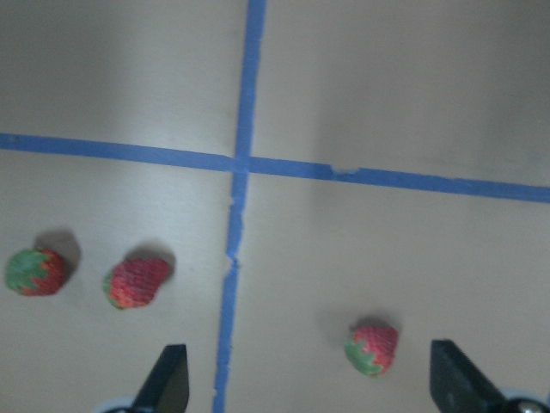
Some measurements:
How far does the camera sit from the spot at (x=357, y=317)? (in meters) Looks like 0.271 meters.
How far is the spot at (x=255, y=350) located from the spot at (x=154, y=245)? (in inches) Just about 4.0 inches.
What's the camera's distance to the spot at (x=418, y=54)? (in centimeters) The depth is 21.8 centimeters.
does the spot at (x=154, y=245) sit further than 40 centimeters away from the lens No.
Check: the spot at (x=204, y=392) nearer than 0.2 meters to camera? No.
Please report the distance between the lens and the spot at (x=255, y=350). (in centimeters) Close to 28.1 centimeters.
